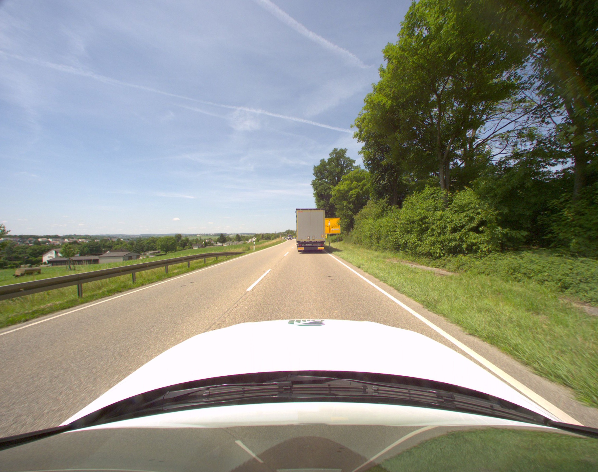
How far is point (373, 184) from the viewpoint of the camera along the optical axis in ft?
72.4

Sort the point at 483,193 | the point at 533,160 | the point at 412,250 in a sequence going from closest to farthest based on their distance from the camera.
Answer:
the point at 533,160
the point at 483,193
the point at 412,250

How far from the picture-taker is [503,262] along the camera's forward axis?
23.6 ft

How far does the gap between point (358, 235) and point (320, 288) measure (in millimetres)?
21948

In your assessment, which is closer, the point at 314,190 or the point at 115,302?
the point at 115,302

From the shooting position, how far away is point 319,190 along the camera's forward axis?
47161 mm

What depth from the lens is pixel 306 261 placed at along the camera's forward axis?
1382 centimetres

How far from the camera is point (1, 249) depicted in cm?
1577

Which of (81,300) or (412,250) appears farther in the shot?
(412,250)

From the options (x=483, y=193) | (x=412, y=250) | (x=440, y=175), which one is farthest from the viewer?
(x=440, y=175)

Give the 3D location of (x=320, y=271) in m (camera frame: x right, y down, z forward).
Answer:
(0.76, 1.59, 9.81)

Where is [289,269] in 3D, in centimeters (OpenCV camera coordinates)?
(-62, 161, 1034)

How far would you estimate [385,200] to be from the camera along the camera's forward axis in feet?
67.2

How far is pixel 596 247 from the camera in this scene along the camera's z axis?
19.0ft

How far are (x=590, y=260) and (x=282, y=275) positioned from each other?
8.71 meters

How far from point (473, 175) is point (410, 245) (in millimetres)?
6005

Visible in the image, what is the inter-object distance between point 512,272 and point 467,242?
96.8 inches

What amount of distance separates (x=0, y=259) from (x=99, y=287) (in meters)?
14.8

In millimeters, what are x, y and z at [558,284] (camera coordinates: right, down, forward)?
(6225, 1191, 5456)

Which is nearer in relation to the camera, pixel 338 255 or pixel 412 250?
pixel 412 250

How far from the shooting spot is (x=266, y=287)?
677 centimetres

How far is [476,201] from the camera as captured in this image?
9.01 meters

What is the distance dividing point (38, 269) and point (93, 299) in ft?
127
